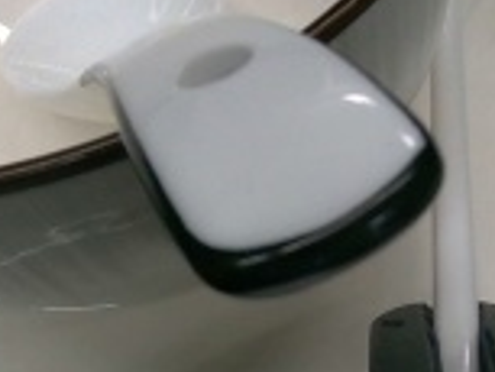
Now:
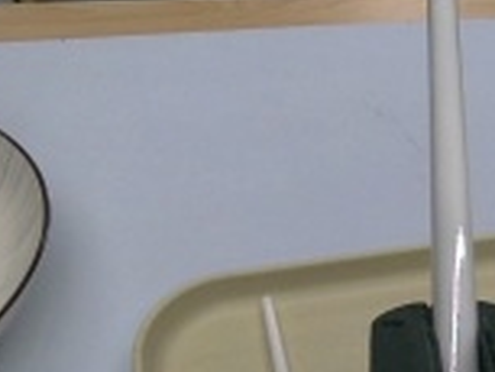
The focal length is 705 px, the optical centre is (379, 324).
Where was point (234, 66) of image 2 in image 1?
out of view
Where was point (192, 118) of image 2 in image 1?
out of view
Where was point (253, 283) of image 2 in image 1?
out of view
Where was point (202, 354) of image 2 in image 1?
out of view
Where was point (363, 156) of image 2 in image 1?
out of view
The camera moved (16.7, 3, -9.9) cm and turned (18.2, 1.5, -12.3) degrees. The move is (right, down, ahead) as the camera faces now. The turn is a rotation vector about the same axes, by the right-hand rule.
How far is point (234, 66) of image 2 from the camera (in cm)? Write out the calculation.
Same point in image 1: out of view, so can't triangulate
Depth by eye ≈ 37.6 cm
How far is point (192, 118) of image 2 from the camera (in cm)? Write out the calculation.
Same point in image 1: out of view, so can't triangulate
Depth by eye ≈ 33.8 cm
